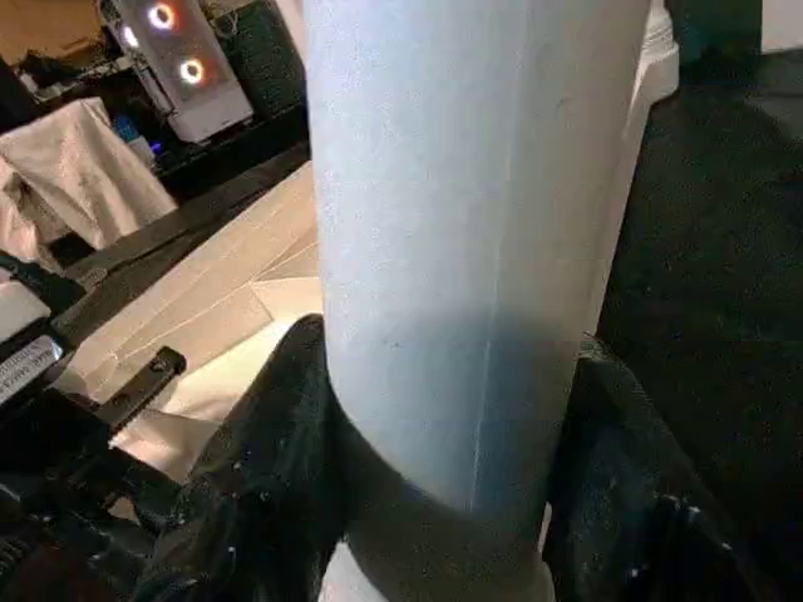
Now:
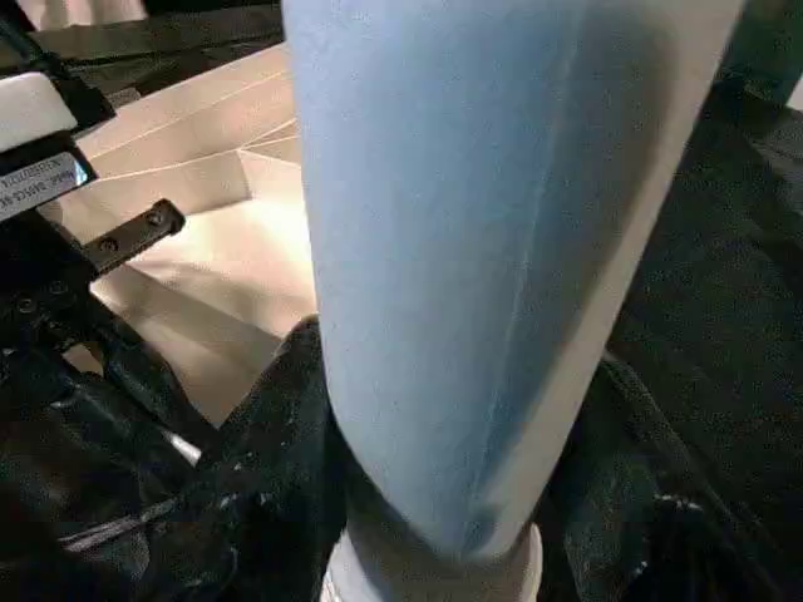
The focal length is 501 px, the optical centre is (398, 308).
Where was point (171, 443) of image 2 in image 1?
hidden
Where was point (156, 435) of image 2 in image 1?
hidden
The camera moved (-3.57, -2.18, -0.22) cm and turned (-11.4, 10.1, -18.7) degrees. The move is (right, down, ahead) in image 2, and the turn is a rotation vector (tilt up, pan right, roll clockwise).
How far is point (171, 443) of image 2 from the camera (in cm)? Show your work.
Match in image 1: hidden, so can't triangulate
Depth by eye ≈ 17.0 cm
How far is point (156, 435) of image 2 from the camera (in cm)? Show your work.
Match in image 1: hidden, so can't triangulate
Depth by eye ≈ 17.0 cm
